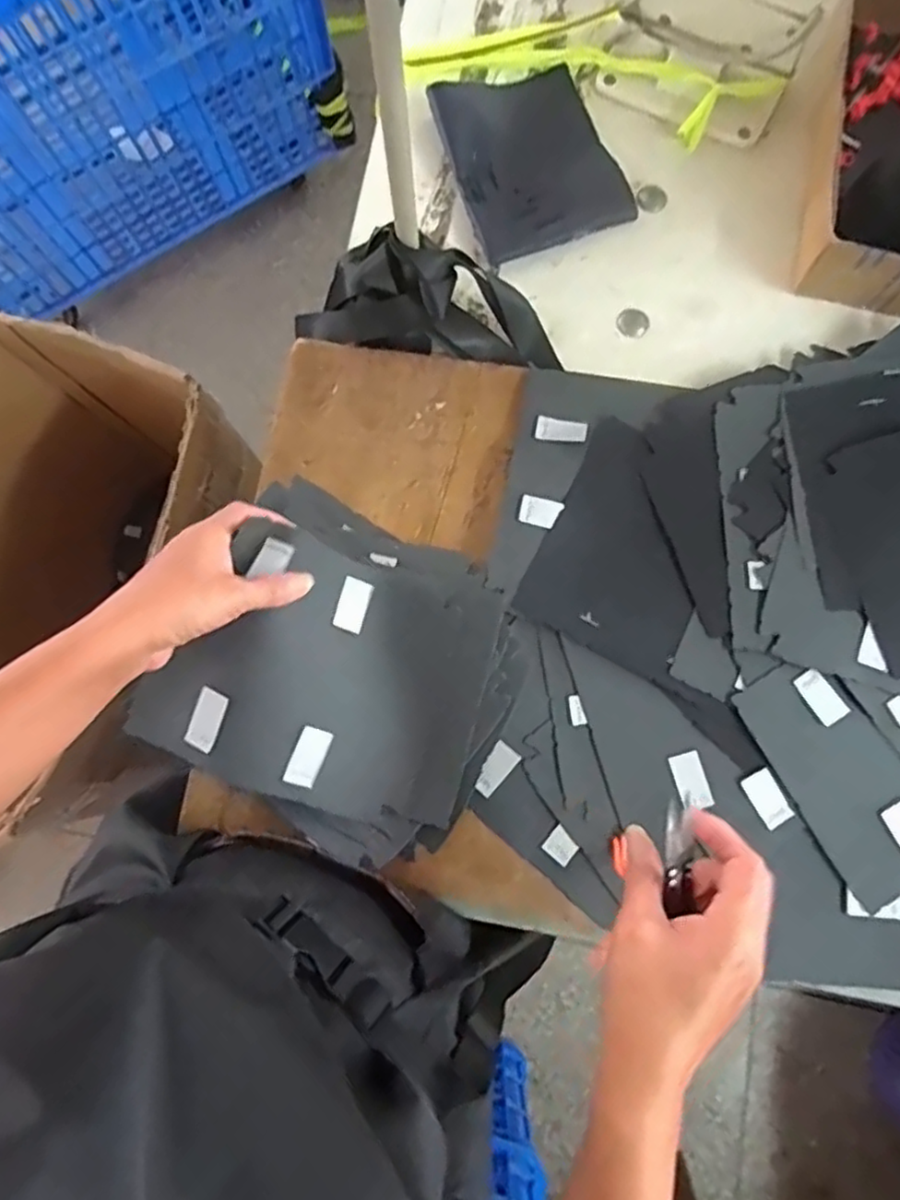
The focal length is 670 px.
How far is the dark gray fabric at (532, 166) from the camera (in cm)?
56.1
